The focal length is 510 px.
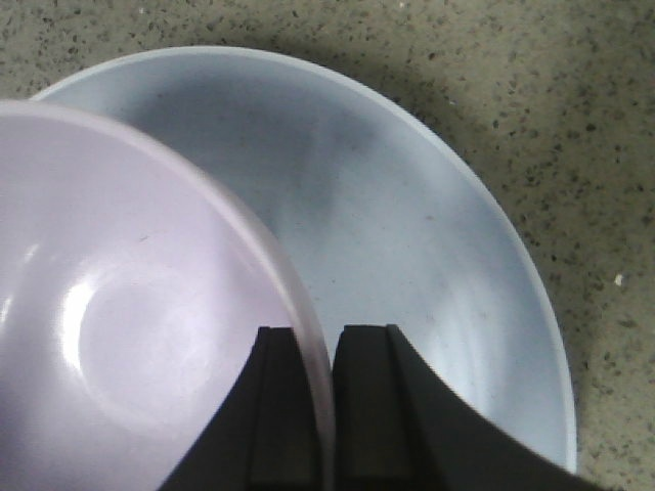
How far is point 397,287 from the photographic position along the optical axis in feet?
0.561

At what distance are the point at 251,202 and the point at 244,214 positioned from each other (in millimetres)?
86

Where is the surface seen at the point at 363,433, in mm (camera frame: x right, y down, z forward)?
(6, 32, 82)

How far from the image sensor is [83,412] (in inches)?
6.59

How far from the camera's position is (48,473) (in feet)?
0.524

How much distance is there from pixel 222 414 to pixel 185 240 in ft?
0.273

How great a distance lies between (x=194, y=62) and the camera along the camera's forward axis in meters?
0.172

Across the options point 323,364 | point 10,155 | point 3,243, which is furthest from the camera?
point 3,243

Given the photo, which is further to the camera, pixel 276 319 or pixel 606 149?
pixel 606 149

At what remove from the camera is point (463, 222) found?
0.156 meters

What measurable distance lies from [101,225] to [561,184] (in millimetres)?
150

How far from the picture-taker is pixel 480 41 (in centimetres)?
18.1

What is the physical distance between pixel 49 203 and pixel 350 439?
11.6cm

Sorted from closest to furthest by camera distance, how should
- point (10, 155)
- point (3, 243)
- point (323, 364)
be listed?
point (323, 364), point (10, 155), point (3, 243)

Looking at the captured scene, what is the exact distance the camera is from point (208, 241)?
14.9 cm

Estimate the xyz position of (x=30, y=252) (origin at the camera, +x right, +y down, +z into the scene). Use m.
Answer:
(-0.093, 0.006, 0.158)

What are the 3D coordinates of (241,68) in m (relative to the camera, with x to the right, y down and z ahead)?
(-0.029, -0.054, 0.169)

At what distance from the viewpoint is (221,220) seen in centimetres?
13.8

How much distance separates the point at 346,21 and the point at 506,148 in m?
0.075

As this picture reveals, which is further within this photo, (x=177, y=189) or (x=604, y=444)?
(x=604, y=444)

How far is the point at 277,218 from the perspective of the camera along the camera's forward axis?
0.182m

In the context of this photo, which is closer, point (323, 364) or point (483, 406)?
point (323, 364)

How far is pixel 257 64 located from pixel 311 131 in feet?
0.091
